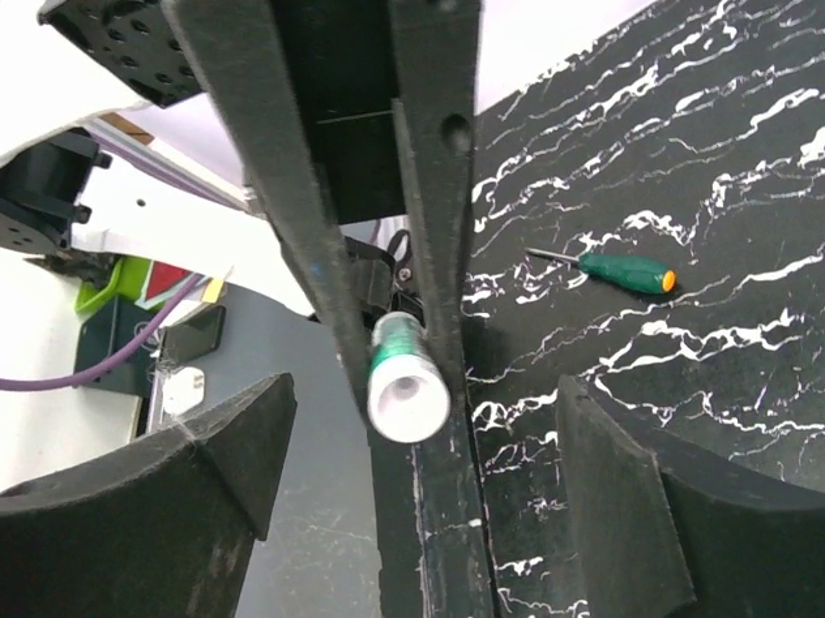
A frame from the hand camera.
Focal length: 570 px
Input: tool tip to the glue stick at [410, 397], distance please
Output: 0.6 centimeters
